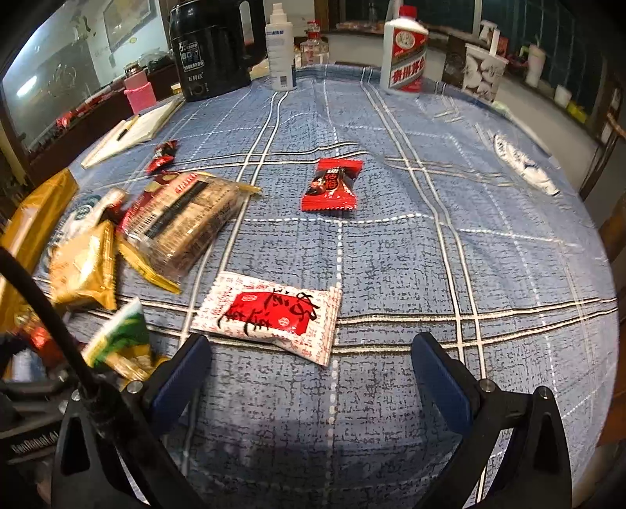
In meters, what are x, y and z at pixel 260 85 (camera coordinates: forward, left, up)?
(0.353, 0.094, 0.335)

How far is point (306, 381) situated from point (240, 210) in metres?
0.122

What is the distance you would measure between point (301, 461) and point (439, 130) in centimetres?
35.1

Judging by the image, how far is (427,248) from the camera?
5.53 inches

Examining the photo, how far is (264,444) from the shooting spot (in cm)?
8.5

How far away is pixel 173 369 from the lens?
2.85 inches

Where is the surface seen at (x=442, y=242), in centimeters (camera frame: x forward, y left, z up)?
(14.3, -8.8, 1.5)

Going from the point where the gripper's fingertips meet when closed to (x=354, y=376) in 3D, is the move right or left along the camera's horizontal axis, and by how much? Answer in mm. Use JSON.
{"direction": "right", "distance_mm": 19}

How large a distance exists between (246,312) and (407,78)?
422 millimetres

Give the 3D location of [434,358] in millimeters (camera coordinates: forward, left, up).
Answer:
(82, -49, -37)

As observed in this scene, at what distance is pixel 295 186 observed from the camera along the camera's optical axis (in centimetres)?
17.5

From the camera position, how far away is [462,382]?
0.064 metres

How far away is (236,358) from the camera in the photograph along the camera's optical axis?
10.8 centimetres

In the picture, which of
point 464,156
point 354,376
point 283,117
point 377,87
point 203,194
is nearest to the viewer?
point 354,376

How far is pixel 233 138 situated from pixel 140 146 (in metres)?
0.177

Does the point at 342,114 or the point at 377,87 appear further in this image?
the point at 377,87

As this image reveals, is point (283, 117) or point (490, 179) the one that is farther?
point (283, 117)

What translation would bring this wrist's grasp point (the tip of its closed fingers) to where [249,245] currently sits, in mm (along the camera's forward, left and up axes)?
(18, 40, 49)

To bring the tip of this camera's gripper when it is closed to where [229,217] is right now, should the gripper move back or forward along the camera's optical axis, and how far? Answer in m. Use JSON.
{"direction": "forward", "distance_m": 0.032}

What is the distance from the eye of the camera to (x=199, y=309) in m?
0.123

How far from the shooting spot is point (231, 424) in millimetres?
90

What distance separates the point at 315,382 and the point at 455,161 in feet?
0.794

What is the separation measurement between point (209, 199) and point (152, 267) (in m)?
0.059

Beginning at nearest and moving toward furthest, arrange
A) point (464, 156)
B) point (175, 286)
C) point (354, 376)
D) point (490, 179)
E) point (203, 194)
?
point (354, 376) < point (175, 286) < point (203, 194) < point (490, 179) < point (464, 156)

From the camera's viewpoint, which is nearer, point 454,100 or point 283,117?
point 283,117

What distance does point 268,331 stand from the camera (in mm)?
103

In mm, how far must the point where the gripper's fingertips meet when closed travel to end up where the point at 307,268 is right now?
35
